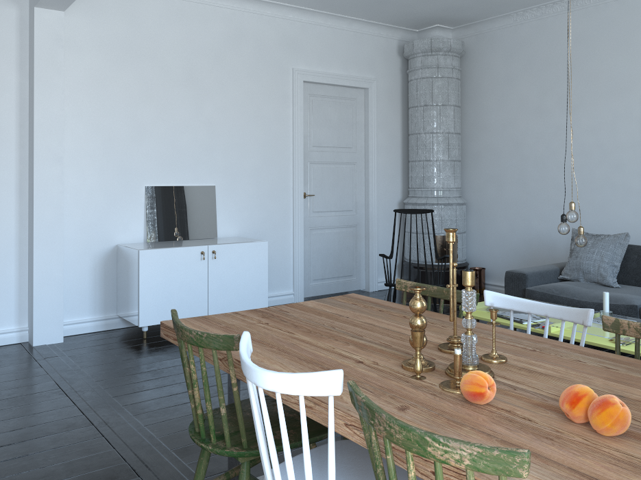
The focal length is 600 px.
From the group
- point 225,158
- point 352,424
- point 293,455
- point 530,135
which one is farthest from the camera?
point 530,135

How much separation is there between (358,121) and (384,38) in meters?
1.07

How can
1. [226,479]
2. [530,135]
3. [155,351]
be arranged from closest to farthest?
[226,479]
[155,351]
[530,135]

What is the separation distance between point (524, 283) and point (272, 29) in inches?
136

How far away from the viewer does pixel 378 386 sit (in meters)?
1.73

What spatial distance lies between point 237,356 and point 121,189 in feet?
12.1

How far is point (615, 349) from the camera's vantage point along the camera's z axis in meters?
2.05

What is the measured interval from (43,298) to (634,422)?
173 inches

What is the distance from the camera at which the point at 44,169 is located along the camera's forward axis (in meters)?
4.69

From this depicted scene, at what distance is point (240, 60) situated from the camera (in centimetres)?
585

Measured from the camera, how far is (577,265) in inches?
210

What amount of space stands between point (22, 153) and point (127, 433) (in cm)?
270

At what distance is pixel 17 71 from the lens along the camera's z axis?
4.67m

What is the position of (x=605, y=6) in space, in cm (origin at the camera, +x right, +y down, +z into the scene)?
(274, -224, 562)

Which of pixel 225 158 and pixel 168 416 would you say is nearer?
pixel 168 416

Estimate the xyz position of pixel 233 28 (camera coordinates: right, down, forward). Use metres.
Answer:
(-0.86, -2.09, 5.76)

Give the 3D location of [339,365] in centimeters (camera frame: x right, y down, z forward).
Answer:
(6, 38, 192)

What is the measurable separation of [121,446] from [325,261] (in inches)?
154

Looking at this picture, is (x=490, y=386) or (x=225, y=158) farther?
(x=225, y=158)

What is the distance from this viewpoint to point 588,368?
1.89 m

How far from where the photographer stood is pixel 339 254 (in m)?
6.85

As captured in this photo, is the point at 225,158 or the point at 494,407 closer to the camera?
the point at 494,407

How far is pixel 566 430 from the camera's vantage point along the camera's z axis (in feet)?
4.73
